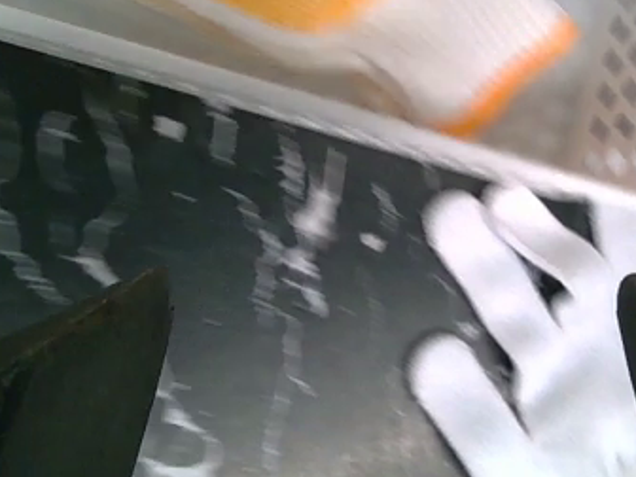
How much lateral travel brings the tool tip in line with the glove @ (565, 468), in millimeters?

right: 74

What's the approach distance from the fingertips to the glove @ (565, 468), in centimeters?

3.6

